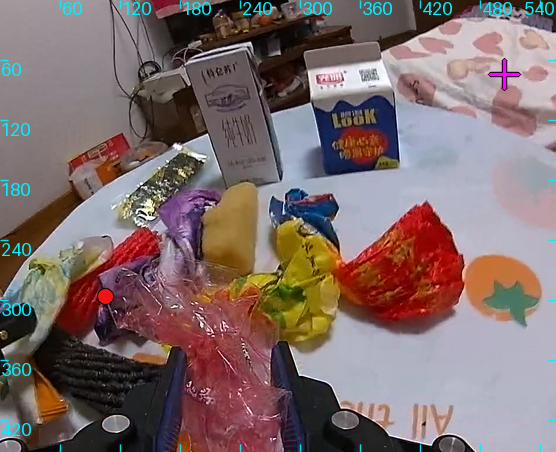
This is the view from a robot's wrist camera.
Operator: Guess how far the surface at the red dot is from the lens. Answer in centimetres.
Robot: ~20.9 centimeters
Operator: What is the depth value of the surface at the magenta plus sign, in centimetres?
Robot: ~67.3 centimeters
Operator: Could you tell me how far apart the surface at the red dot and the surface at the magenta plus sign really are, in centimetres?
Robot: ~89.9 centimeters
